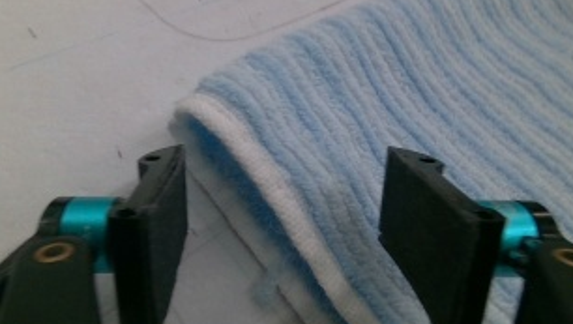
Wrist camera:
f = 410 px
sensor-to-white-hemmed towel @ (431, 90) distance (centimeters): 14.9
more distant: the spot at pixel (412, 201) or the spot at pixel (388, 122): spot at pixel (388, 122)
closer one (the spot at pixel (424, 135), the spot at pixel (193, 113)): spot at pixel (193, 113)
